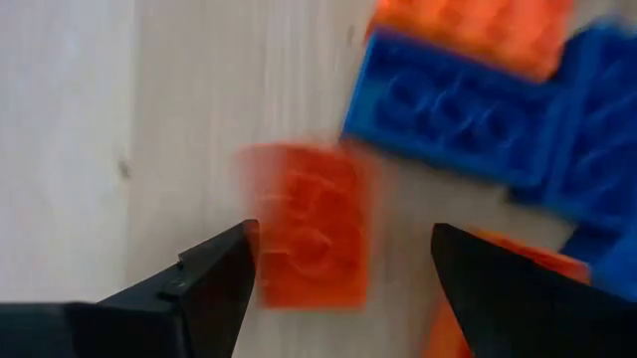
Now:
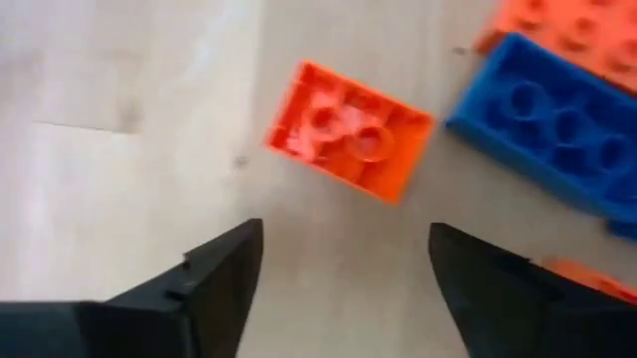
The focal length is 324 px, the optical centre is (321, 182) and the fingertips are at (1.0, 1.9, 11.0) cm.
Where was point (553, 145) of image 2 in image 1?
[446, 131]
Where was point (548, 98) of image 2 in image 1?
[430, 87]
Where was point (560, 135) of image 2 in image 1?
[452, 119]
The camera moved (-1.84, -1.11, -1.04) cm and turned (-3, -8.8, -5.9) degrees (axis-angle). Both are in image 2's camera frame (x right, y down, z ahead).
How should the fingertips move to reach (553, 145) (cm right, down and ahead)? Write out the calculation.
Match in image 1: (446, 131)
Lens distortion: small
With the camera's turn undone = (446, 131) rotated by (3, 8.8, 5.9) degrees = (515, 126)
Shift in x = 515 - 553 = -38 px
Pixels from centre = 515 - 321 = 194 px
Depth = (focal length * move right - pixels from centre * move ahead) / shift = (324 * (-1.84) - 194 * (-1.04)) / (-38) = (-596.16 - (-201.76)) / (-38) = -394.4 / (-38) = 10.4 cm
Right of the camera ~ 7.6 cm
Down from the camera ~ -1.2 cm
From the fingertips = (right, down, depth) - fingertips = (7.6, -1.2, 10.4) - (1.0, 1.9, 11.0) = (6.6, -3.1, -0.6) cm
Between the fingers? no
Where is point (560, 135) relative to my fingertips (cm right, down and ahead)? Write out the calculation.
Match in image 1: (452, 119)
Lens distortion: small
With the camera's turn undone = (452, 119) rotated by (3, 8.8, 5.9) degrees = (524, 113)
Shift in x = 524 - 560 = -36 px
Pixels from centre = 524 - 321 = 203 px
Depth = (focal length * move right - pixels from centre * move ahead) / shift = (324 * (-1.84) - 203 * (-1.04)) / (-36) = (-596.16 - (-211.12)) / (-36) = -385.04 / (-36) = 10.7 cm
Right of the camera = (x - centre x) * depth / focal length = (560 - 321) * 10.7 / 324 = 7.9 cm
Down from the camera = (y - centre y) * depth / focal length = (135 - 182) * 10.7 / 324 = -1.6 cm
From the fingertips = (right, down, depth) - fingertips = (7.9, -1.6, 10.7) - (1.0, 1.9, 11.0) = (6.9, -3.5, -0.3) cm
Between the fingers? no
